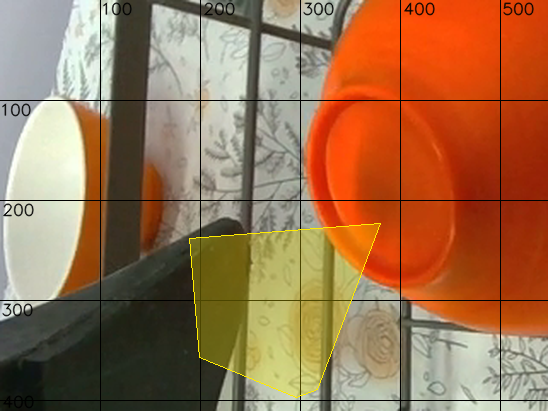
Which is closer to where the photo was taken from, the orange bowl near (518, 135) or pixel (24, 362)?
Pixel (24, 362)
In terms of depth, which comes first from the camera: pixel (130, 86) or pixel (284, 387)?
Pixel (130, 86)
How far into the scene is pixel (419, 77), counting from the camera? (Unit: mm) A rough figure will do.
149 mm
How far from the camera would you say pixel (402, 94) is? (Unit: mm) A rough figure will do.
151 mm
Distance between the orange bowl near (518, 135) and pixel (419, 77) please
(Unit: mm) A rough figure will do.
24 mm
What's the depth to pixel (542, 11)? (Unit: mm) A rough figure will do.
142 mm
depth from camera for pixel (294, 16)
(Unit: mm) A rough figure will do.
357 mm
